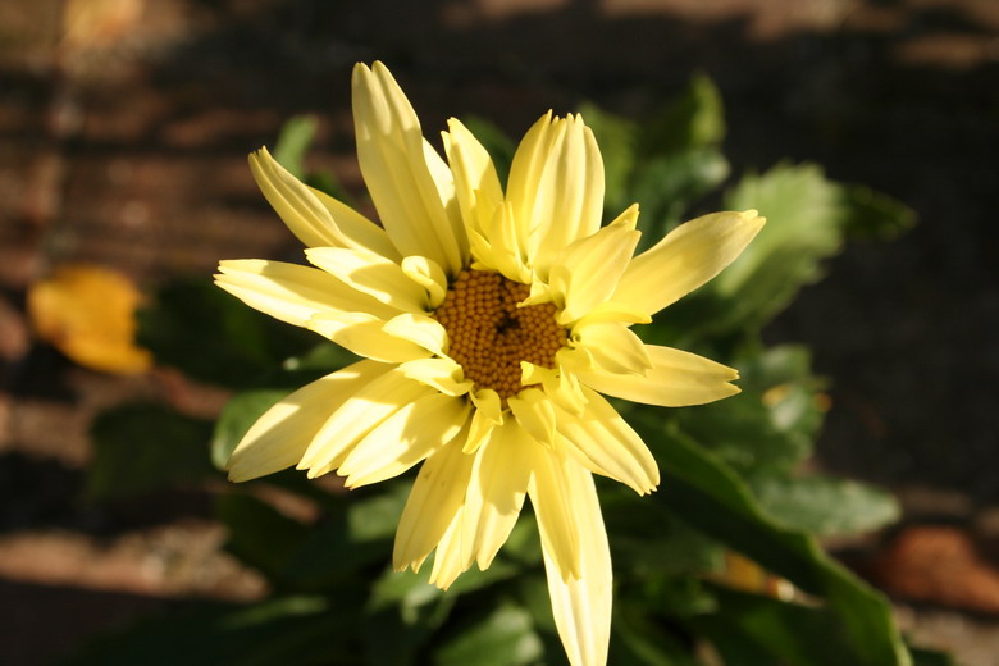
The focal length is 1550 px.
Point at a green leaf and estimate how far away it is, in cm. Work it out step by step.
Pixel: (772, 544)
Edge pixels: (634, 424), (908, 660)
Size in the image = sqrt((908 - 634)^2 + (660 - 424)^2) = 362 px
Real size ≈ 6.4 cm
Depth = focal length * real size / size in the image = 1550 * 6.4 / 362 = 27.4 cm
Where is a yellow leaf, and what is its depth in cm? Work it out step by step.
Pixel: (90, 318)
Edge pixels: (41, 281), (150, 366)
Size in the image = sqrt((150 - 41)^2 + (366 - 281)^2) = 138 px
Real size ≈ 3.7 cm
Depth = focal length * real size / size in the image = 1550 * 3.7 / 138 = 41.6 cm
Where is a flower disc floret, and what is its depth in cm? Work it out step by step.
Pixel: (497, 329)
Edge pixels: (451, 284), (553, 366)
Size in the image = sqrt((553 - 451)^2 + (366 - 284)^2) = 131 px
Real size ≈ 2.1 cm
Depth = focal length * real size / size in the image = 1550 * 2.1 / 131 = 24.8 cm
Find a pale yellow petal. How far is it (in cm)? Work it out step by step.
Pixel: (404, 170)
Edge pixels: (360, 65), (450, 273)
Size in the image = sqrt((450 - 360)^2 + (273 - 65)^2) = 227 px
Real size ≈ 3.5 cm
Depth = focal length * real size / size in the image = 1550 * 3.5 / 227 = 23.9 cm
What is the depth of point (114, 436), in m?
0.349
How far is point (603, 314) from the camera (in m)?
0.230
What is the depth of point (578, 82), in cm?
43.5
